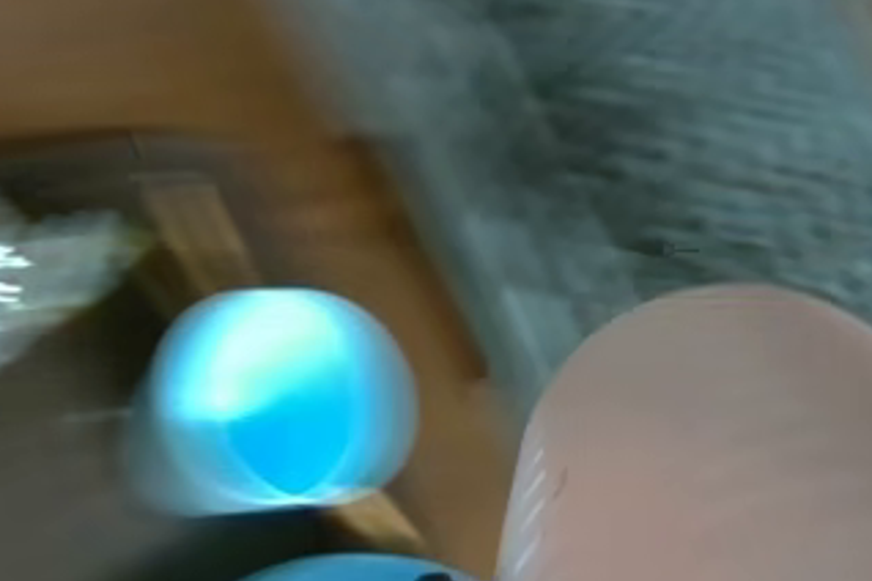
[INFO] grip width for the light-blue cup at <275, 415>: 76 mm
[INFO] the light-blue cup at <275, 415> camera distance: 335 mm
